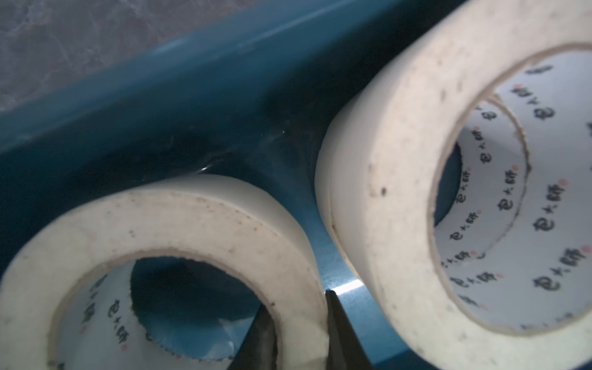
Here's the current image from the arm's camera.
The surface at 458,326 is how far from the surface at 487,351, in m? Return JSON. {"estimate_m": 0.015}
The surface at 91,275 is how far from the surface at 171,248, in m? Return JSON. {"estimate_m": 0.027}
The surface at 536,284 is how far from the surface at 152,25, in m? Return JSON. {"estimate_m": 0.211}
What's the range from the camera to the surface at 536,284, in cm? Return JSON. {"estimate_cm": 7.9}
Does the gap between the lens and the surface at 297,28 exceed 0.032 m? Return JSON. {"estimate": true}
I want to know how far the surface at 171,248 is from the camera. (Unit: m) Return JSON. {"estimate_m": 0.064}
